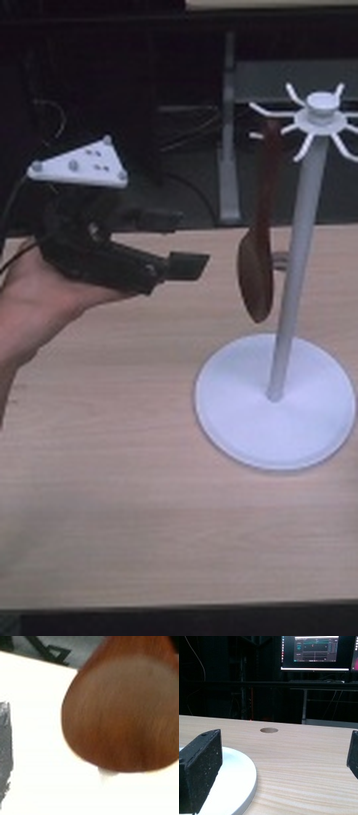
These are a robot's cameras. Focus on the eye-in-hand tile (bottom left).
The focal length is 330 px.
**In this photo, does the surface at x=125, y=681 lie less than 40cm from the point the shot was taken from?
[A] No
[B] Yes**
B

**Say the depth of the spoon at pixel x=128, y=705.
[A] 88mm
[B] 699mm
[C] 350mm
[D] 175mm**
D

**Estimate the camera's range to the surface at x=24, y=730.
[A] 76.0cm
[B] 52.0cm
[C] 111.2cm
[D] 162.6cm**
B

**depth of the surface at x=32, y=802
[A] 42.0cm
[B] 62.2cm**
A

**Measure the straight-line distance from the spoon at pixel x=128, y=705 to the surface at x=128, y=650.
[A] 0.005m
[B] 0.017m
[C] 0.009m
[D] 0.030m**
D

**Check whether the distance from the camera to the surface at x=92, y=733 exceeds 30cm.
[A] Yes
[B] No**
B

